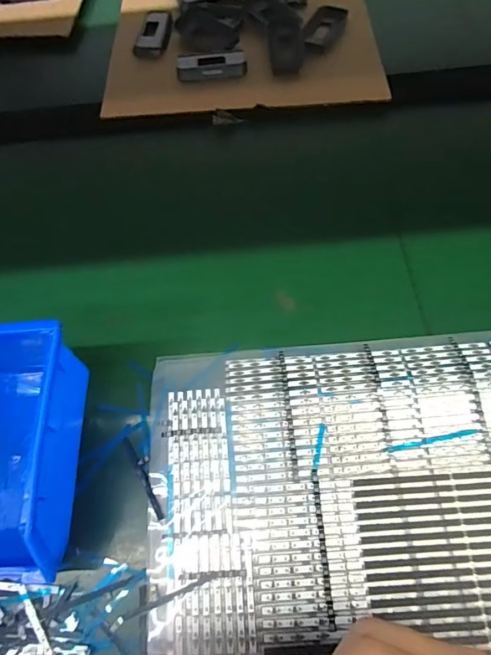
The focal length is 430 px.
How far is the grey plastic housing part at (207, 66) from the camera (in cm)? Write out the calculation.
Opposite edges: (176, 70), (247, 63)
Actual size ≈ 7.6 cm
Apparent size = √((247 − 176)² + (70 − 63)²) = 71 px
Depth = focal length × actual size / apparent size = 430 × 7.6 / 71 = 46.0 cm
